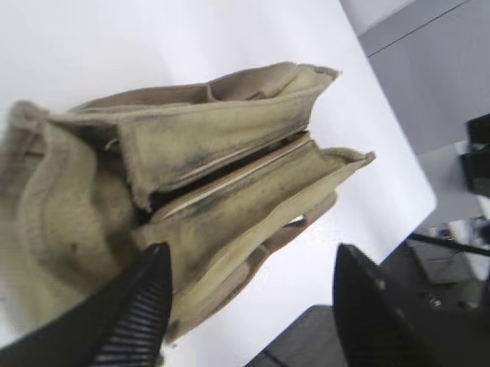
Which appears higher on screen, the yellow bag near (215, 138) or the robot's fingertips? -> the yellow bag near (215, 138)
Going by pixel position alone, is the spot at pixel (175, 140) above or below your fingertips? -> above
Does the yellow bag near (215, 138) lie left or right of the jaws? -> left
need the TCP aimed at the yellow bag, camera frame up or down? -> up
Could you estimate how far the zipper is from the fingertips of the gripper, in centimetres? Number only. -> 9.4
